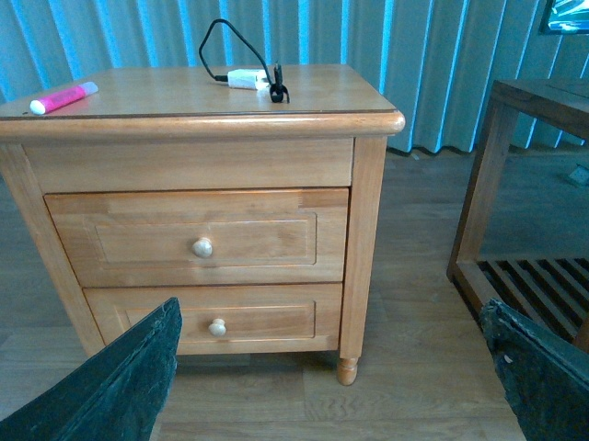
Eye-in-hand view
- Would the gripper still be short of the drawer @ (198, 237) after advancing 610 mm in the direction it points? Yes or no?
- no
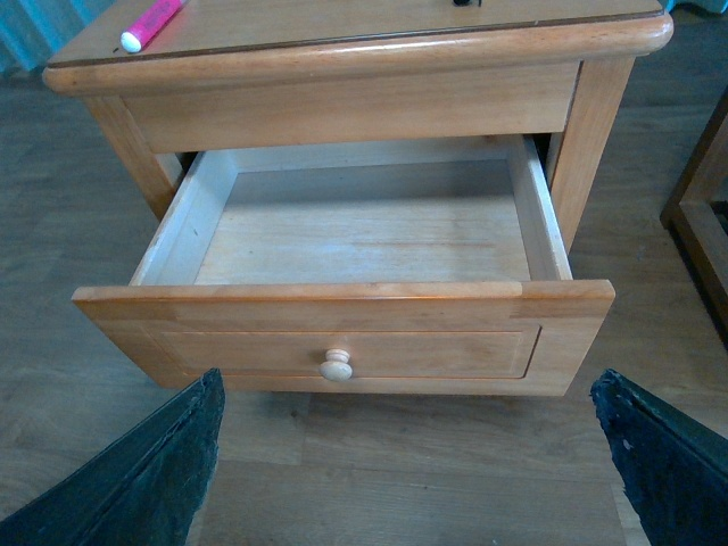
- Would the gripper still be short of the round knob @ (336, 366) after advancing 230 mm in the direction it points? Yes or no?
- no
